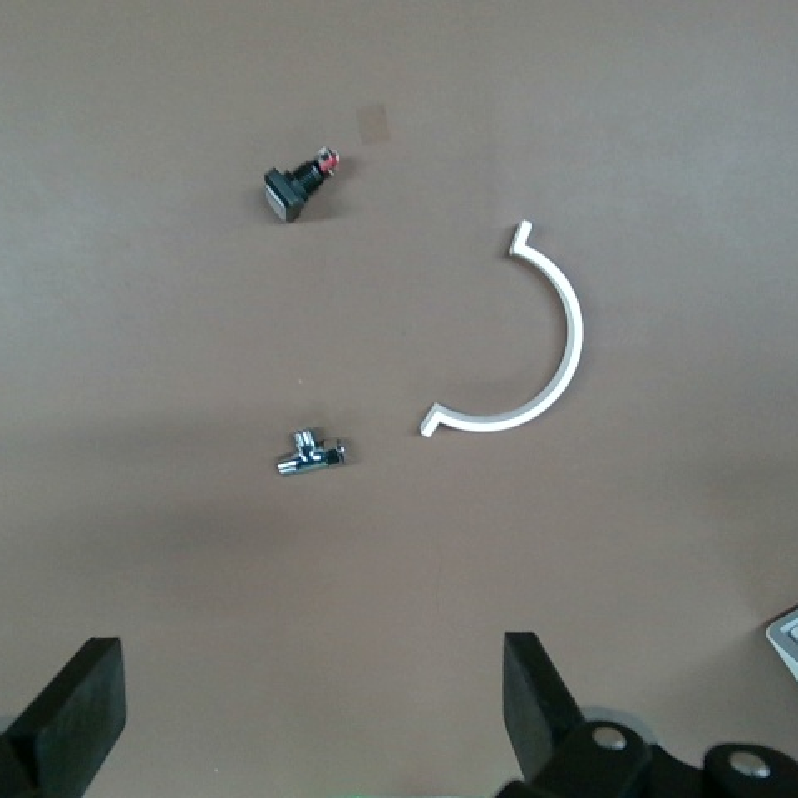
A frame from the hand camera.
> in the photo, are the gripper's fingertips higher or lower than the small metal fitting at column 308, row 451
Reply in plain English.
In the photo, the gripper's fingertips appear lower than the small metal fitting at column 308, row 451.
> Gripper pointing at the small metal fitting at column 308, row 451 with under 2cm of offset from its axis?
No.
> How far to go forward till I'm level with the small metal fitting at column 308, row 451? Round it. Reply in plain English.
Close to 41cm.
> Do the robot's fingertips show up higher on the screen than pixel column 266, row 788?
Yes.
